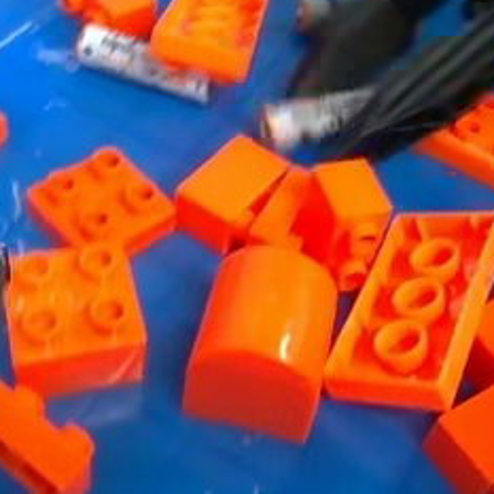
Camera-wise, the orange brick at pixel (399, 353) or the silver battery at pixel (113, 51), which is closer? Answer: The nearer one is the orange brick.
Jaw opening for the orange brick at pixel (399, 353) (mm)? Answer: 28 millimeters, roughly.
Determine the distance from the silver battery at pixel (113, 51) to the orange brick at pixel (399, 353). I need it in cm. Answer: Close to 13.6 centimeters.
